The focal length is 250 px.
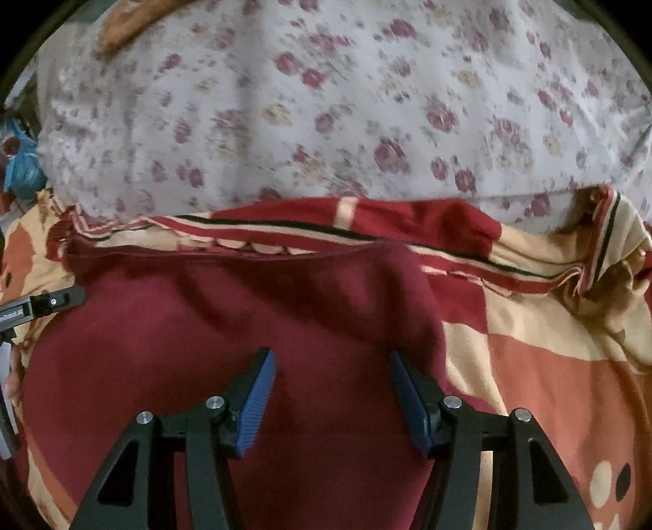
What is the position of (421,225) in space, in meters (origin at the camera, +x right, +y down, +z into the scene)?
(0.077, -0.051, 0.193)

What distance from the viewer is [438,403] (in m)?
0.073

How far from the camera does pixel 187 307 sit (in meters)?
0.157

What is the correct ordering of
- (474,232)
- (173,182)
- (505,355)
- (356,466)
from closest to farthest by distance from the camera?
1. (356,466)
2. (505,355)
3. (474,232)
4. (173,182)

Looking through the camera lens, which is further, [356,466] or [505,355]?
[505,355]

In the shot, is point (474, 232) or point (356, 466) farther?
point (474, 232)

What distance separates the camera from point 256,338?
0.454 feet

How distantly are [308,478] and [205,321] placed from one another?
0.113 m

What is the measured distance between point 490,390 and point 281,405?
4.87 inches

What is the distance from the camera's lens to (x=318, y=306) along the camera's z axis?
137 millimetres

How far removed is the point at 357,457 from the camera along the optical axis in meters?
0.094

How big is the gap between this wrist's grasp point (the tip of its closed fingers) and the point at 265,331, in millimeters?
40

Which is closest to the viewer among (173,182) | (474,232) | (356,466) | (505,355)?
(356,466)

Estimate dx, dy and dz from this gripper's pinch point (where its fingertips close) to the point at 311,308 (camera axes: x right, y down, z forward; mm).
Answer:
(-10, -24, 9)

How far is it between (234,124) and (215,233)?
10.9 cm

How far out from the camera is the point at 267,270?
0.479 ft

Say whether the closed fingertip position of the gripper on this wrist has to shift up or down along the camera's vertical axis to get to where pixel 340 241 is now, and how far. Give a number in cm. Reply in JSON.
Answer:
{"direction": "up", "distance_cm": 7.3}

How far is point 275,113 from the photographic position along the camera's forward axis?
7.11 inches

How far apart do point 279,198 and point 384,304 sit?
0.145m

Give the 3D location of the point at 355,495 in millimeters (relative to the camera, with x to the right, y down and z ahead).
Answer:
(12, 92, 82)

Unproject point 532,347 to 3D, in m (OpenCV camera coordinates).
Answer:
(0.160, 0.047, 0.144)

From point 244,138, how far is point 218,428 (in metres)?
0.228

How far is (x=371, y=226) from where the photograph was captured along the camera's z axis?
0.640 feet

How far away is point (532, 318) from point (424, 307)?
0.430 feet

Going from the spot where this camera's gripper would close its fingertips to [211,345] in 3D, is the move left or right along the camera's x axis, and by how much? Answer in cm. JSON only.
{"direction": "left", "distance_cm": 7.2}

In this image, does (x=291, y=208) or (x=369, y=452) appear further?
(x=291, y=208)

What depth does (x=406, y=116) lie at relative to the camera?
0.165m
